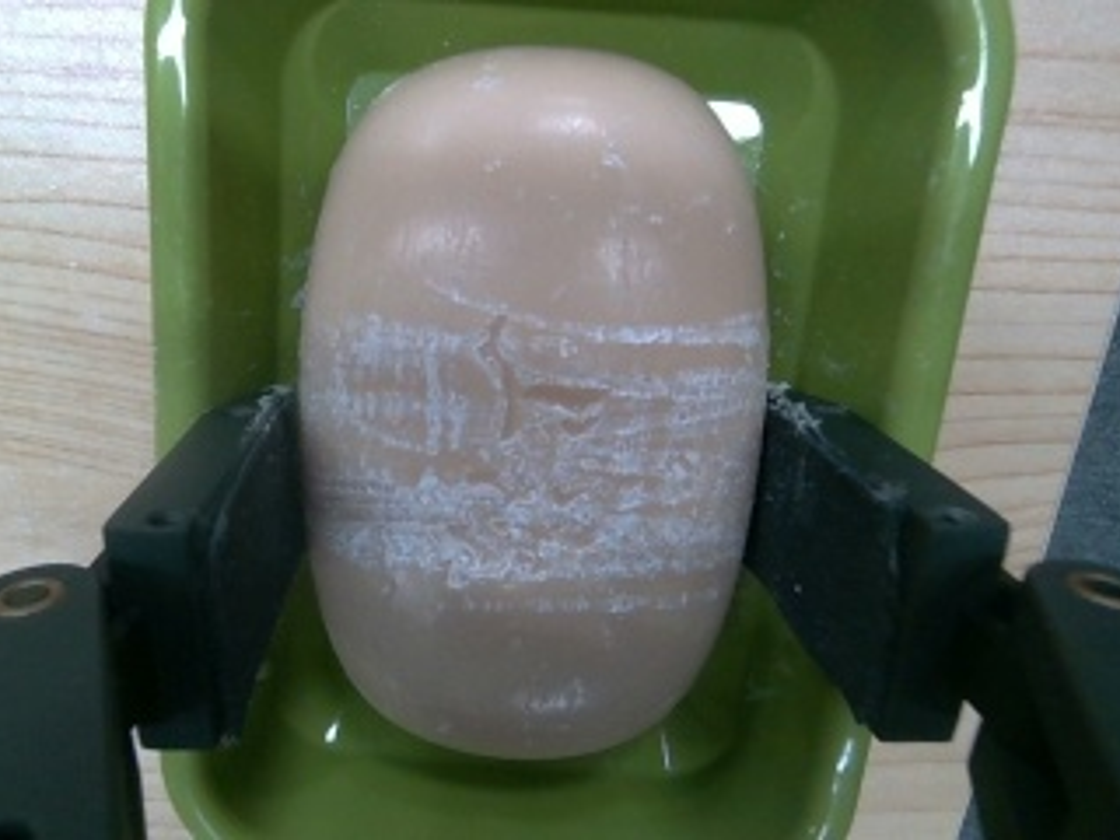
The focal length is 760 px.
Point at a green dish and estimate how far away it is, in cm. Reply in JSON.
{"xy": [859, 89], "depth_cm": 10.3}
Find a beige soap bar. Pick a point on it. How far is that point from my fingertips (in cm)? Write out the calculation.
Where the fingertips would meet: at (538, 463), depth ~ 11.2 cm
Beige soap bar: at (533, 341), depth ~ 7.2 cm
Forward = object depth - fingertip depth = 7.2 - 11.2 = -4.0 cm
Right of the fingertips ~ -0.4 cm
Down from the fingertips ~ -1.4 cm
Total distance = sqrt(forward**2 + right**2 + down**2) = sqrt((-4.0)**2 + (-0.4)**2 + (-1.4)**2) = 4.3 cm
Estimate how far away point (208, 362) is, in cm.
9.2
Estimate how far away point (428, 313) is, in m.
0.07
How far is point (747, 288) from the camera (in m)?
0.08
